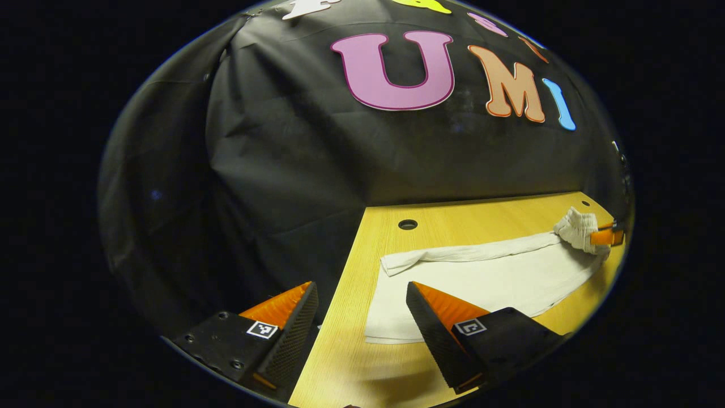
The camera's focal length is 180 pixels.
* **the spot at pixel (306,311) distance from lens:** 10.4 centimeters
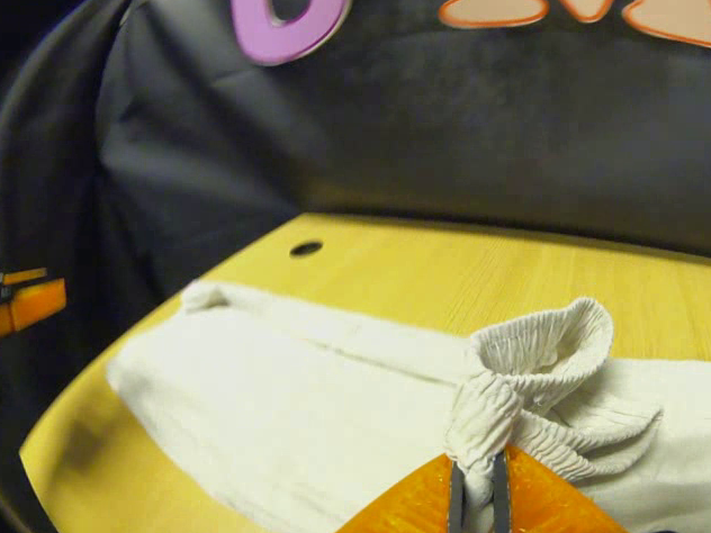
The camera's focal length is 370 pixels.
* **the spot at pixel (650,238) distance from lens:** 41.6 centimeters
